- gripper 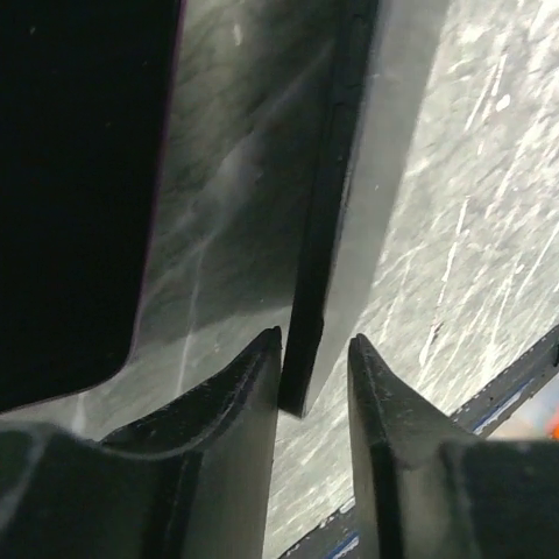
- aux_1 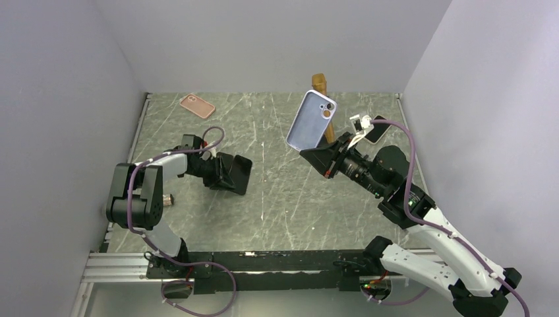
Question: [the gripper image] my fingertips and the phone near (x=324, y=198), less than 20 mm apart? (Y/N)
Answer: N.

